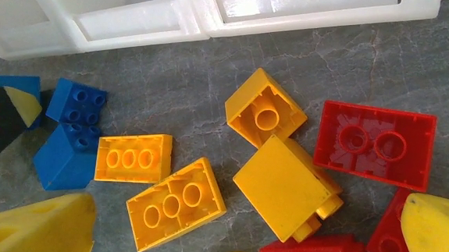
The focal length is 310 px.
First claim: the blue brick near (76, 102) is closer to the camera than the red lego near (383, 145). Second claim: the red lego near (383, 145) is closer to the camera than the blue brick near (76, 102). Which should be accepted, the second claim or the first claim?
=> The second claim
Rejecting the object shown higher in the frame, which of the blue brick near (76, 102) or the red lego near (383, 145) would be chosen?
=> The red lego
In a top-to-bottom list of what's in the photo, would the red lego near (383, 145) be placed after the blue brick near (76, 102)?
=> Yes
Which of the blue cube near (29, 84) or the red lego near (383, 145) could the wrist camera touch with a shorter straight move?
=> The red lego
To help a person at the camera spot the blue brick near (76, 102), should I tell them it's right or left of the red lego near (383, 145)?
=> Left
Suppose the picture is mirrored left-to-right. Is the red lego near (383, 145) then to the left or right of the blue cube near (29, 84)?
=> Left
